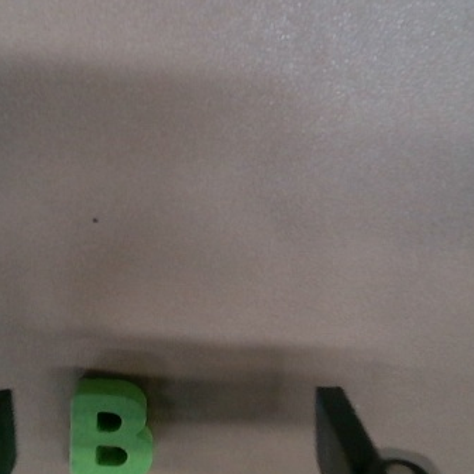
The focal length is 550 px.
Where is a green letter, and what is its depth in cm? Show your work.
Pixel: (110, 443)
Endpoints: (71, 430), (148, 430)
Apparent size = 148 - 71 = 77 px
True size ≈ 2.3 cm
Depth = focal length * true size / apparent size = 550 * 2.3 / 77 = 16.4 cm
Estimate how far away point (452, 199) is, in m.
0.155
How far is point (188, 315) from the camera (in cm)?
16.1
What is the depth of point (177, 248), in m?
0.156
